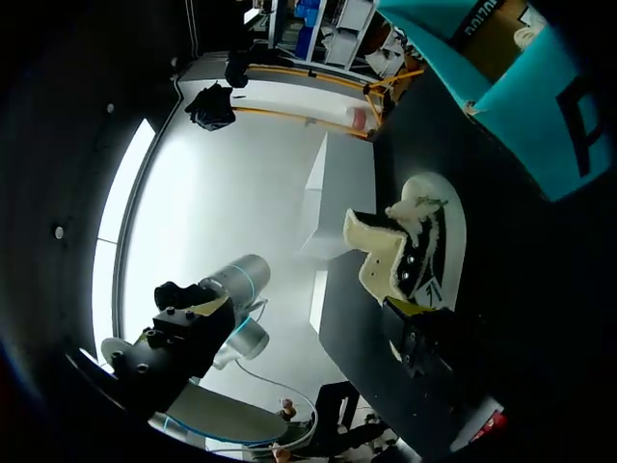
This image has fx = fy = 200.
i need the depth for the shoe at (415, 251)
No need to be exact. Answer: 20 centimeters
What's the depth to point (156, 167)? No need to be exact. Answer: 163 centimeters
Does the gap between the lens and point (311, 108) exceed 340 centimeters? True or false? Answer: False
How far does point (172, 135) sit from the shoe at (415, 251)? No need to be exact. Answer: 251 centimeters
